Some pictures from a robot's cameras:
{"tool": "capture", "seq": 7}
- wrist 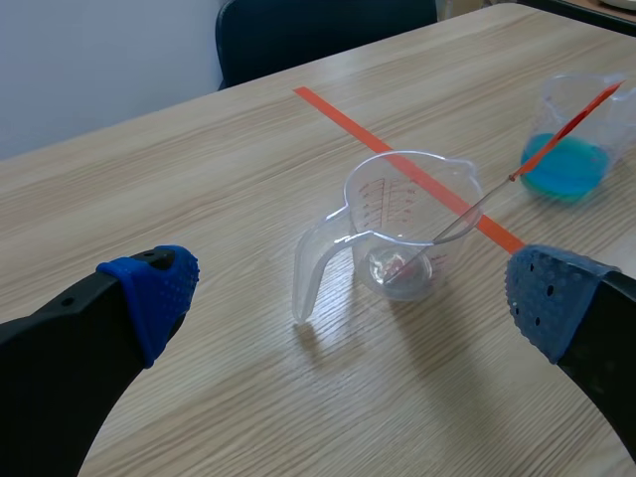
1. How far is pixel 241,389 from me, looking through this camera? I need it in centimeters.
Somewhere near 26.7 cm.
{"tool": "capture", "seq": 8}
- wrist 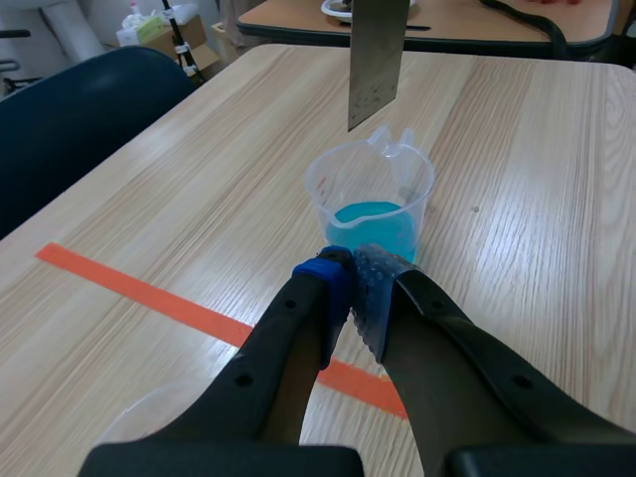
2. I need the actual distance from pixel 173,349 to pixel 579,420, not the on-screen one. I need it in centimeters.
Close to 30.1 cm.
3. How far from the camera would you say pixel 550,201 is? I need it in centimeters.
Around 36.0 cm.
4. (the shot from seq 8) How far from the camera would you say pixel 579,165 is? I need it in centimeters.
38.9 cm from the camera.
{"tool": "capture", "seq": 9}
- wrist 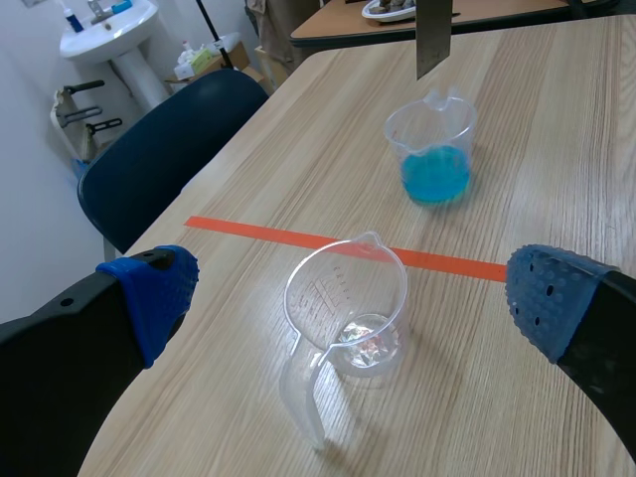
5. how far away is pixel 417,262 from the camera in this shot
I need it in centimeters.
Maybe 39.2 cm.
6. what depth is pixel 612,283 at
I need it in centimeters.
It's about 7.5 cm away.
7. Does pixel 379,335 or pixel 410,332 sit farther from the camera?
Looks like pixel 410,332.
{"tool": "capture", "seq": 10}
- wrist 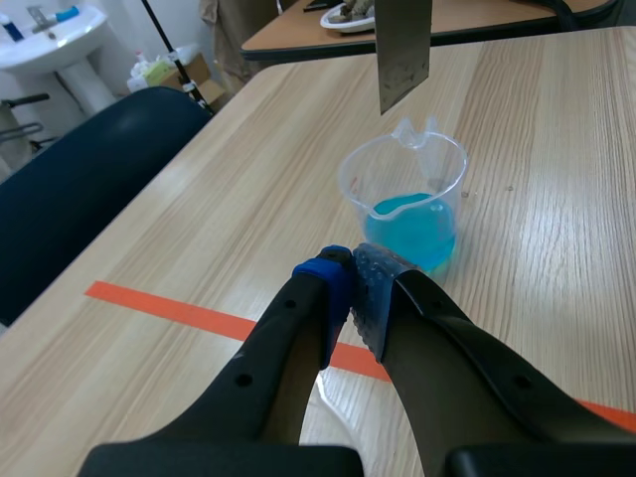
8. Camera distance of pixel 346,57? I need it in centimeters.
Estimated at 67.0 cm.
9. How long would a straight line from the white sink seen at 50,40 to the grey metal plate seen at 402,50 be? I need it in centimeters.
About 235.6 cm apart.
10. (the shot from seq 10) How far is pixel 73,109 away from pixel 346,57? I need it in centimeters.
That's roughly 211.4 cm.
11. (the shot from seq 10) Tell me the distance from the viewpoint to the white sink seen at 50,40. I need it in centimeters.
189.8 cm from the camera.
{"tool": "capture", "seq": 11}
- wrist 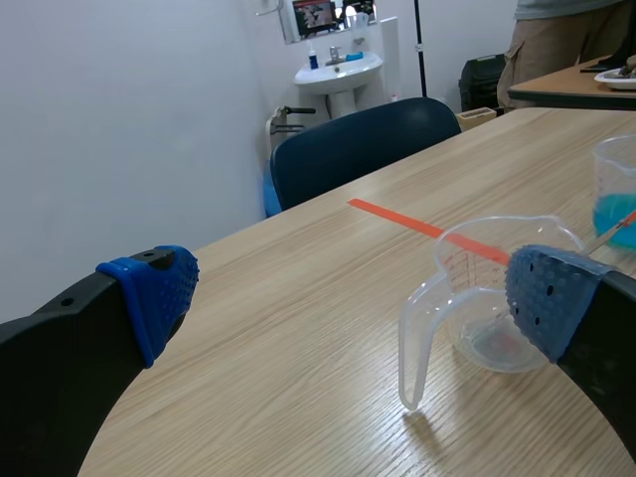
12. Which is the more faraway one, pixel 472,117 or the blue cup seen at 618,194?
The more distant is pixel 472,117.
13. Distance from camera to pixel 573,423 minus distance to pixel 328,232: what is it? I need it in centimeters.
Just about -28.5 cm.
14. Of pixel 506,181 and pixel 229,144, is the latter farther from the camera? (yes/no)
yes
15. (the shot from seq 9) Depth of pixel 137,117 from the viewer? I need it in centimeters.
Maybe 244.5 cm.
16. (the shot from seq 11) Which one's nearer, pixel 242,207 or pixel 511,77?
Pixel 511,77 is nearer the lens.
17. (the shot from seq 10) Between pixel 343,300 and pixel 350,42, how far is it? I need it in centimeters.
Somewhere around 69.8 cm.
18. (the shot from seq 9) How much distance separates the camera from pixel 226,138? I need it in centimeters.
About 77.9 cm.
